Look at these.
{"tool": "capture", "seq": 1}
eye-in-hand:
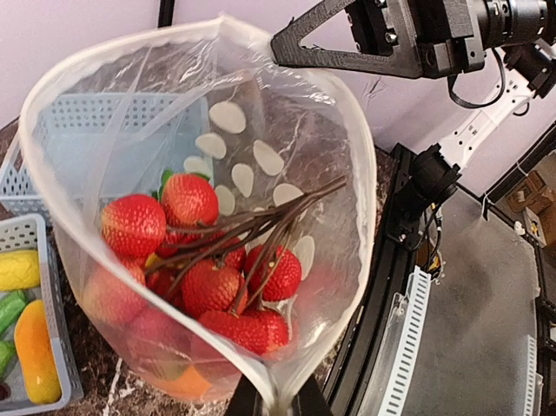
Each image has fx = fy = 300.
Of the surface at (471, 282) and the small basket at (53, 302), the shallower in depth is the small basket at (53, 302).
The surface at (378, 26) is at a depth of 139 mm.
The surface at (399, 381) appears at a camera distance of 344 mm.
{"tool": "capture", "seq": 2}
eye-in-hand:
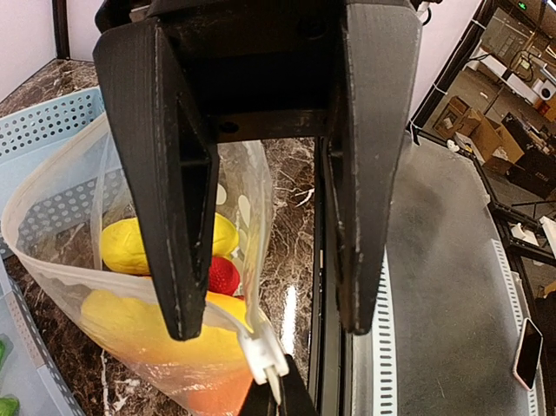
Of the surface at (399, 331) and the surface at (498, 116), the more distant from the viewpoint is the surface at (498, 116).
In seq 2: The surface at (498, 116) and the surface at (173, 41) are 4397 mm apart.
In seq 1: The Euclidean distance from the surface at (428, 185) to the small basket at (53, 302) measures 537 mm.
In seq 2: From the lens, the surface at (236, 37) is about 71 mm away.
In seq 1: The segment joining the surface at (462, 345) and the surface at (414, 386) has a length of 134 mm.
